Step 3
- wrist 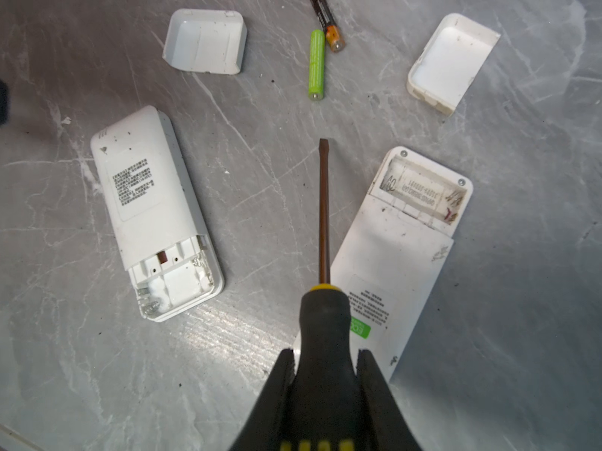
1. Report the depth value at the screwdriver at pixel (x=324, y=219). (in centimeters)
12.7
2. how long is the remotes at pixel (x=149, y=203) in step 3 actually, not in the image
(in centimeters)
12.7
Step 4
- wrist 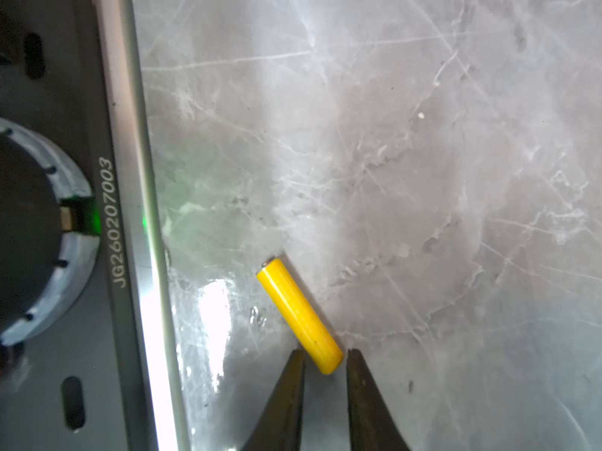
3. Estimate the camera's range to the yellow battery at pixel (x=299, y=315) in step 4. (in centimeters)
9.5
